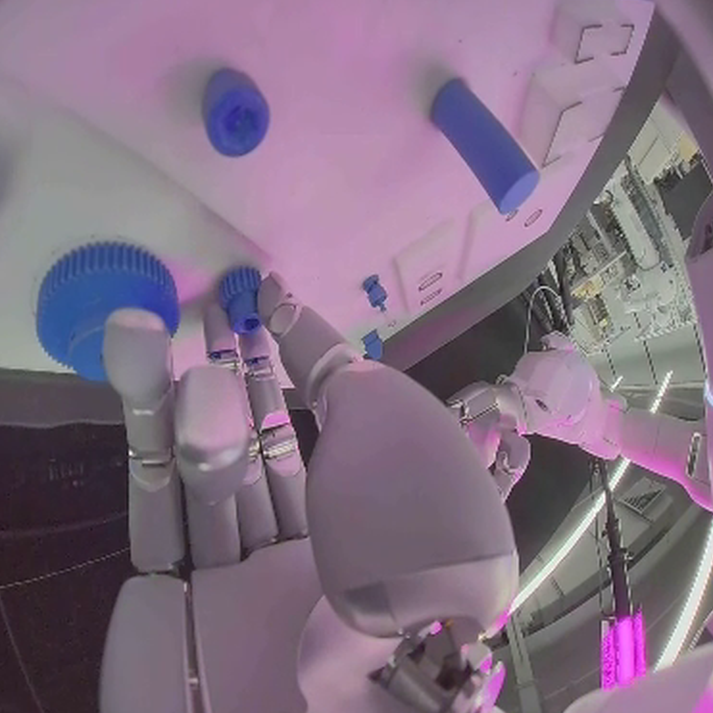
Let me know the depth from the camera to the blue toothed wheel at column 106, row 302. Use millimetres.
Estimated at 64 millimetres.
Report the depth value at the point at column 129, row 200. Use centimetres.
Looks like 5.8 centimetres.
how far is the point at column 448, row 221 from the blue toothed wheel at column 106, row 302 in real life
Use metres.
It's about 0.196 metres.
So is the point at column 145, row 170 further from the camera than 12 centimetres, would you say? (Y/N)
N.
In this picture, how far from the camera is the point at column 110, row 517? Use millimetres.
Close to 385 millimetres.
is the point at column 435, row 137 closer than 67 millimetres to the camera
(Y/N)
N.
